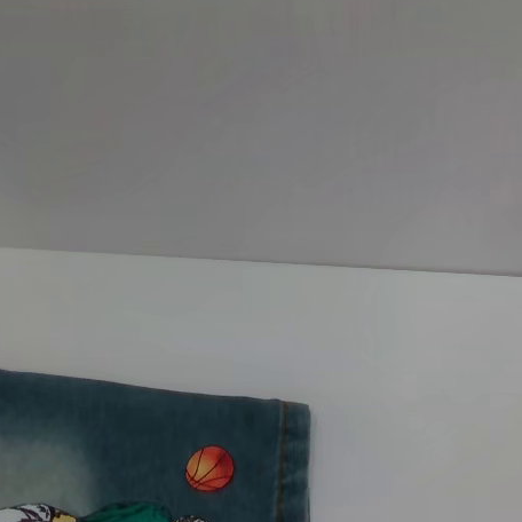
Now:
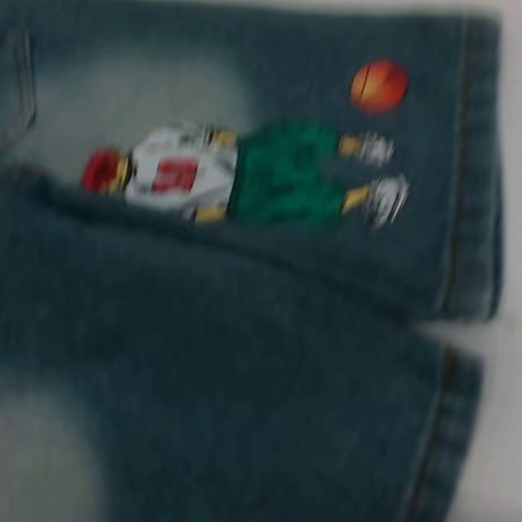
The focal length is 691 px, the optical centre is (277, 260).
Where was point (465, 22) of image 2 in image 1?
[281, 413]
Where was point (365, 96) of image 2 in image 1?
[197, 481]
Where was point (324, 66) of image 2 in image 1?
[163, 449]
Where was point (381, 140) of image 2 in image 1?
out of view
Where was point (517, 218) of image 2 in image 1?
out of view
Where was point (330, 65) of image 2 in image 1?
[168, 448]
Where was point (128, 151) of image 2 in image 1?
out of view
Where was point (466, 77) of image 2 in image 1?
[283, 464]
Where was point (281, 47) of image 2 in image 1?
[126, 428]
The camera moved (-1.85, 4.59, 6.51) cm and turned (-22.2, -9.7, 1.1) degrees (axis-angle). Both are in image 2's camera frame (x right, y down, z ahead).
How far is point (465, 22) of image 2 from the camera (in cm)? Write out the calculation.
Same point in image 1: (281, 413)
Lens distortion: small
Corrected for the turn = (281, 413) rotated by (22.2, 9.7, -1.1) degrees = (400, 140)
Disparity in y = 140 − 22 = 118 px
Pixels from centre = 140 − 260 = -120 px
Depth = (focal length × move down − pixels from centre × move ahead) ÷ disparity = (691 × 4.59 − (-120) × 6.51) ÷ 118 = (3171.69 − (-781.2)) ÷ 118 = 3952.89 ÷ 118 = 33.5 cm
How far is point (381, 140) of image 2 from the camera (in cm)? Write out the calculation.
Same point in image 1: out of view, so can't triangulate
Depth ≈ 32.3 cm
